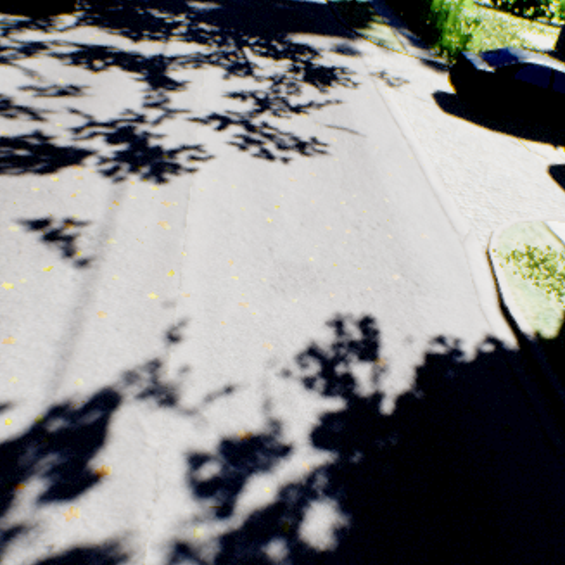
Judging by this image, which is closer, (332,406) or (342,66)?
(332,406)

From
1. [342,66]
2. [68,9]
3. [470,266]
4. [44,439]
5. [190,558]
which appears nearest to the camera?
[190,558]

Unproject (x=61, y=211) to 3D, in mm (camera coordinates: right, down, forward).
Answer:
(-2719, -870, 7083)

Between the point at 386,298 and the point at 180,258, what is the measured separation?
8.71 ft

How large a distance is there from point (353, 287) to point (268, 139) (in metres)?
4.29

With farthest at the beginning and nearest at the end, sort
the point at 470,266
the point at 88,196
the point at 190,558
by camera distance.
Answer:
the point at 470,266 → the point at 88,196 → the point at 190,558

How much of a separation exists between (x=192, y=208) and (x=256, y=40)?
942 cm

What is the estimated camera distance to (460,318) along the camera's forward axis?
7.14 metres

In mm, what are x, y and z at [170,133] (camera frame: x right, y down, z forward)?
(-1857, -2487, 9531)

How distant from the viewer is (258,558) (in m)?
4.08

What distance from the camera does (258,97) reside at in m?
11.9

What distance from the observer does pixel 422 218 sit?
30.0 feet

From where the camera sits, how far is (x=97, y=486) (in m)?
4.29

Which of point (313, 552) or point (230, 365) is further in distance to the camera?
point (230, 365)

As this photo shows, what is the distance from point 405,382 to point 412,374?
189 mm

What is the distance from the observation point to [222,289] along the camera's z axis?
6535mm

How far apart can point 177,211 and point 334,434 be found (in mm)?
3946

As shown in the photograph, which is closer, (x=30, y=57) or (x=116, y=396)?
(x=116, y=396)

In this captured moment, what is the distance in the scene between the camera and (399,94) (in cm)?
1451

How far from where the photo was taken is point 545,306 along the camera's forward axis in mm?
7630

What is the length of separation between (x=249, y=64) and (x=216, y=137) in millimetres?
4614

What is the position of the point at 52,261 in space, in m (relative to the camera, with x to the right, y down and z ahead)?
(-2.52, -0.22, 6.29)

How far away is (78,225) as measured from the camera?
22.7 ft
